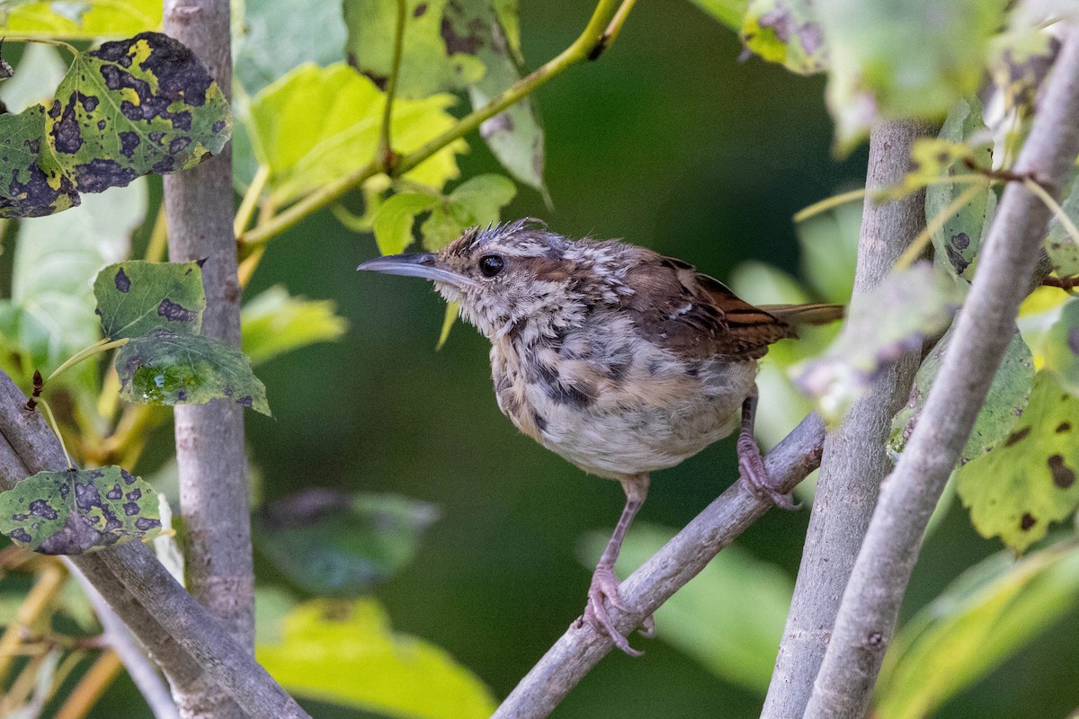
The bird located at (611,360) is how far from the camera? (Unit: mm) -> 332 millimeters.
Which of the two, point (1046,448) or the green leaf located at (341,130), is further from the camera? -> The green leaf located at (341,130).
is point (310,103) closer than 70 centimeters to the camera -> Yes.
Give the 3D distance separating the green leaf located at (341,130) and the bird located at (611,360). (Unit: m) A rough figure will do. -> 0.07 meters.
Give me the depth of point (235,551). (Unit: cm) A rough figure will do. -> 29 centimeters.
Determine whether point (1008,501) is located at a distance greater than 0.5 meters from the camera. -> No.
